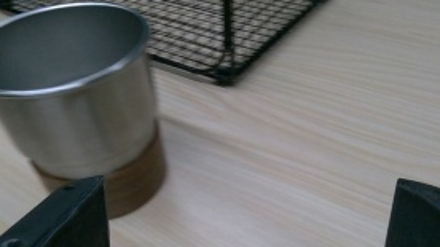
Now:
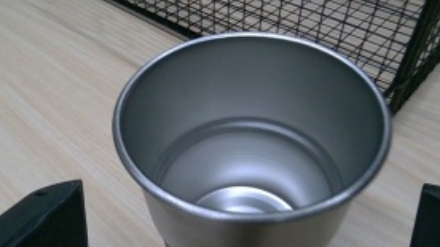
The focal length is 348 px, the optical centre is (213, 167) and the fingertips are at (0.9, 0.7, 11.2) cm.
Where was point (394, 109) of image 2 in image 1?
[235, 70]
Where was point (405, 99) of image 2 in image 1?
[247, 63]
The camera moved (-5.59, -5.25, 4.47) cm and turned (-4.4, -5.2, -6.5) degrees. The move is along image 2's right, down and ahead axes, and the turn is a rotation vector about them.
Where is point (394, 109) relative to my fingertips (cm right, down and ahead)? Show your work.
In image 1: (235, 70)
Lens distortion: small
Corrected for the turn = (235, 70) rotated by (4.4, 5.2, 6.5) degrees = (281, 44)
Disparity in x = 281 - 394 = -113 px
Pixels from centre = 281 - 213 = 68 px
Depth = (focal length · move right - pixels from centre · move ahead) / disparity = (348 · (-5.59) - 68 · 4.47) / (-113) = (-1945.32 - 303.96) / (-113) = -2249.28 / (-113) = 19.9 cm
Right of the camera ≈ 10.5 cm
Down from the camera ≈ -3.3 cm
From the fingertips = (right, down, depth) - fingertips = (10.5, -3.3, 19.9) - (0.9, 0.7, 11.2) = (9.6, -4.0, 8.7) cm
Between the fingers? no
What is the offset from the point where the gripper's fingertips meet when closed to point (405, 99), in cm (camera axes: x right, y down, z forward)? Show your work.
In image 1: (247, 63)
Lens distortion: small
Corrected for the turn = (247, 63) rotated by (4.4, 5.2, 6.5) degrees = (294, 38)
Disparity in x = 294 - 405 = -111 px
Pixels from centre = 294 - 213 = 81 px
Depth = (focal length · move right - pixels from centre · move ahead) / disparity = (348 · (-5.59) - 81 · 4.47) / (-111) = (-1945.32 - 362.07) / (-111) = -2307.39 / (-111) = 20.8 cm
Right of the camera = (x - centre x) · depth / focal length = (405 - 213) · 20.8 / 348 = 11.5 cm
Down from the camera = (y - centre y) · depth / focal length = (99 - 167) · 20.8 / 348 = -4.1 cm
From the fingertips = (right, down, depth) - fingertips = (11.5, -4.1, 20.8) - (0.9, 0.7, 11.2) = (10.6, -4.8, 9.6) cm
Between the fingers? no
